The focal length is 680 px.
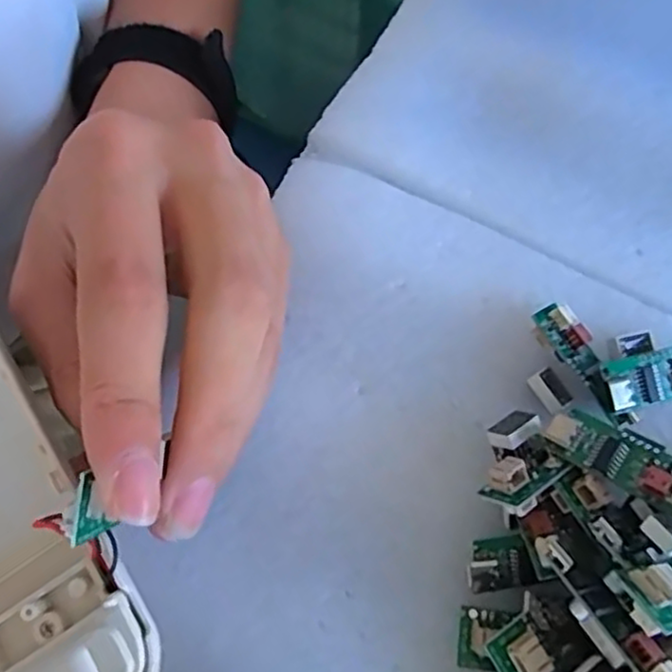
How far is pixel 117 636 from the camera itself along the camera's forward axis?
0.471ft

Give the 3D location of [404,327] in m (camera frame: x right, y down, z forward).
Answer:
(0.021, -0.002, 0.205)

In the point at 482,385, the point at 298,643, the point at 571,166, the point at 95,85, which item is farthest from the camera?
the point at 95,85

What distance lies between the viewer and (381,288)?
0.684 ft

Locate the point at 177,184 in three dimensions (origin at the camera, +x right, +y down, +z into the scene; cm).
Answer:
(-3.8, -3.6, 15.9)

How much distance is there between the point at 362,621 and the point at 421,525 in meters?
0.03

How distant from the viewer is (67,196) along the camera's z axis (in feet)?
0.55

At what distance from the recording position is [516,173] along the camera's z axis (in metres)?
0.22

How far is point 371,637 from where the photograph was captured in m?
0.18

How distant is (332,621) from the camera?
0.588ft

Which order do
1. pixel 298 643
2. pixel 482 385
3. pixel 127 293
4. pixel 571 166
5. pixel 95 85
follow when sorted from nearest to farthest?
pixel 127 293 < pixel 298 643 < pixel 482 385 < pixel 571 166 < pixel 95 85

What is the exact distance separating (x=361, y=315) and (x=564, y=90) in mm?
113

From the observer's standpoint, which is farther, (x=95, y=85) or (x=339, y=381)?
(x=95, y=85)

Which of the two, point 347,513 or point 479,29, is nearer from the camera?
point 347,513

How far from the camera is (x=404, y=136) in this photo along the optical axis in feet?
0.75

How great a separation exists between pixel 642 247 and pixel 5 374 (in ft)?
0.61

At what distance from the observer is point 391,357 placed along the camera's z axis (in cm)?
20.3

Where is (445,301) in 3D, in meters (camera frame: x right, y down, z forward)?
(0.033, -0.011, 0.206)

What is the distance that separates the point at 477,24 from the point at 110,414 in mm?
204

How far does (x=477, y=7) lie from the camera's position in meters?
0.26

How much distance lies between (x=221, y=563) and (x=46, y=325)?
3.04 inches

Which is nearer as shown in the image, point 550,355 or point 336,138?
point 550,355

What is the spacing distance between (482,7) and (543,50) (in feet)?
0.10
